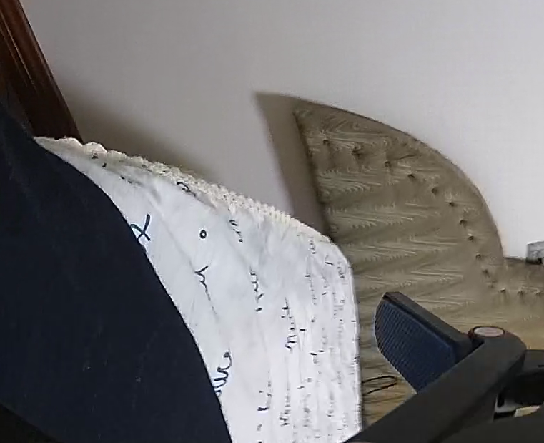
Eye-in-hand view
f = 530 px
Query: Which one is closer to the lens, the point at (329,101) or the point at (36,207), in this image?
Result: The point at (36,207).
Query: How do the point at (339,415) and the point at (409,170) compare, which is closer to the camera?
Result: Closer: the point at (339,415)
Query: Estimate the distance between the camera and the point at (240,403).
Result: It's roughly 27.3 centimeters from the lens.
